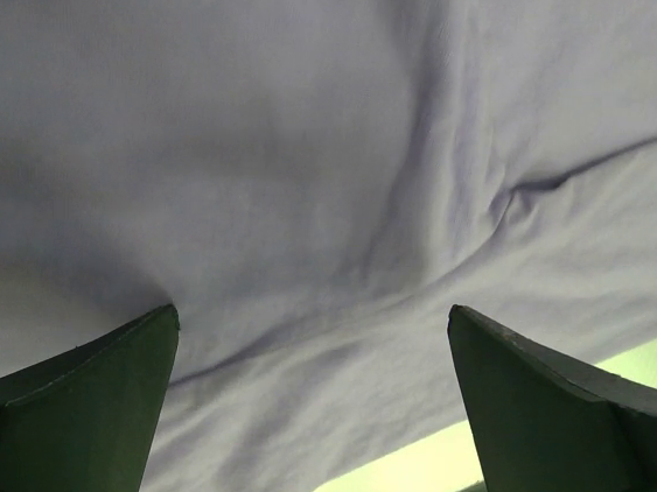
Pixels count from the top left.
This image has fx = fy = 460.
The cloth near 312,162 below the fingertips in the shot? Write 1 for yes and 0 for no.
0
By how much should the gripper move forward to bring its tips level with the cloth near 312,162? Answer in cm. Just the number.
2.6
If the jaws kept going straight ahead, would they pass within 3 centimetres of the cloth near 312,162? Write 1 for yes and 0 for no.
0
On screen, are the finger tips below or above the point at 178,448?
above
